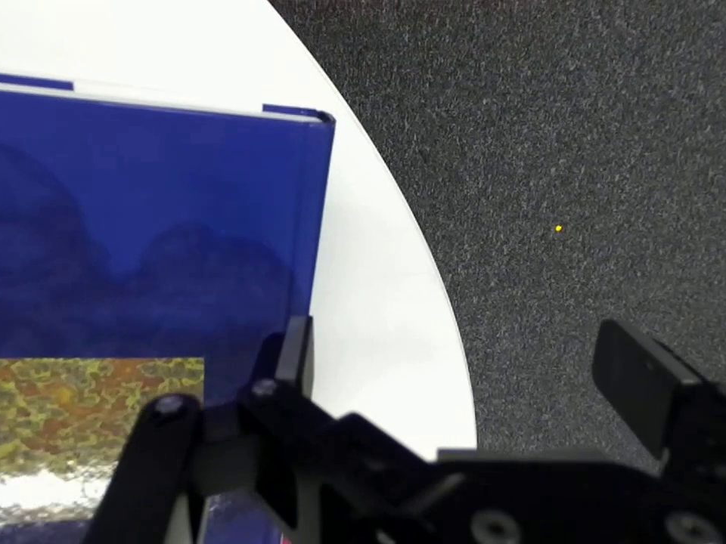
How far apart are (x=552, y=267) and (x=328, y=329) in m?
1.05

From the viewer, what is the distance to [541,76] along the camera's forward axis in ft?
3.44

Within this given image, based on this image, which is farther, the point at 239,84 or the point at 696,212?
the point at 696,212

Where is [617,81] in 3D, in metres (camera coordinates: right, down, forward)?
(0.530, -0.398, 1.092)

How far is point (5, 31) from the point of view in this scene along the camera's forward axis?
23.2cm

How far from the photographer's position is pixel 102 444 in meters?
0.18

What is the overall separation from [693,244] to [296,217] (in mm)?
1457

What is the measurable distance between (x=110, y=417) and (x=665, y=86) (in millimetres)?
1278

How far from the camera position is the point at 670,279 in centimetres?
137.3

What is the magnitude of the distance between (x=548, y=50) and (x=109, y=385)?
1079 mm

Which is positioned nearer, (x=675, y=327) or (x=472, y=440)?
(x=472, y=440)

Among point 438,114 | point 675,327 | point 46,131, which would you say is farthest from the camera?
point 675,327

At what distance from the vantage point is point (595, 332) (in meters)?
1.40

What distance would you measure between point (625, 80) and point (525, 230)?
0.37 m

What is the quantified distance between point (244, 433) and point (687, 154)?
4.535 ft

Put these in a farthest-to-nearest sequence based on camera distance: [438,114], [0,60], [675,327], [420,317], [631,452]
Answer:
[631,452] → [675,327] → [438,114] → [420,317] → [0,60]

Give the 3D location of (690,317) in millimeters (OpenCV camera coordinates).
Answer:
(903, 127, 1454)

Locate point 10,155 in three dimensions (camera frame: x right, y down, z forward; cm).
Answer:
(-9.6, -3.2, 13.9)

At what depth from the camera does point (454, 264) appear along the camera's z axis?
120.7cm

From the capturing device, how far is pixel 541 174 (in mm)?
1149

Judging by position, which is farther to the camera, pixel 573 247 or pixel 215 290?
pixel 573 247

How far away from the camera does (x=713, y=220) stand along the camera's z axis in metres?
1.32

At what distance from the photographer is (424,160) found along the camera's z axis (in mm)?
1078
